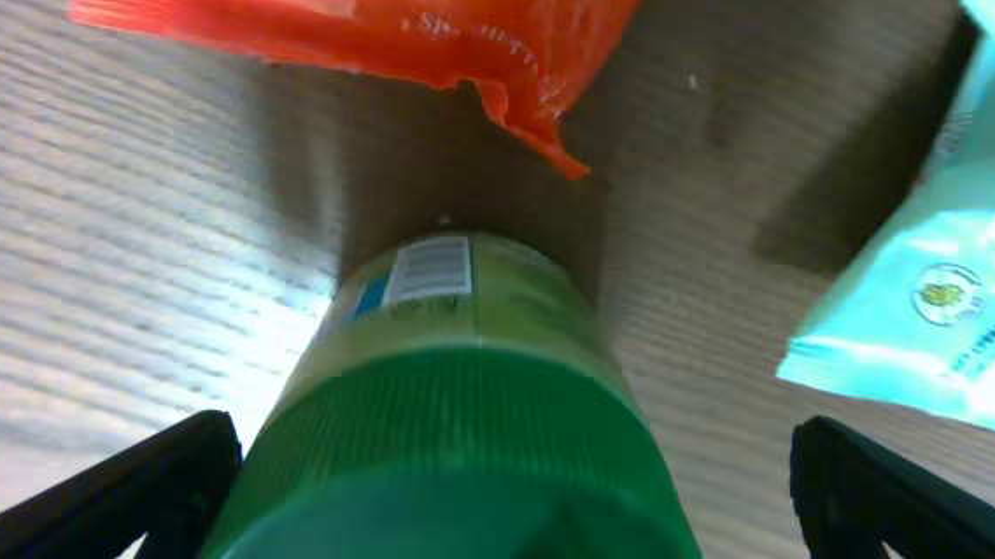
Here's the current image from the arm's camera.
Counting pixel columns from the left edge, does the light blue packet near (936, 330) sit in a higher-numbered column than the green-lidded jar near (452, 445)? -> yes
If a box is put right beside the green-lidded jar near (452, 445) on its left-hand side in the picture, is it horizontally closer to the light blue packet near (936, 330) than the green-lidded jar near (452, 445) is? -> no
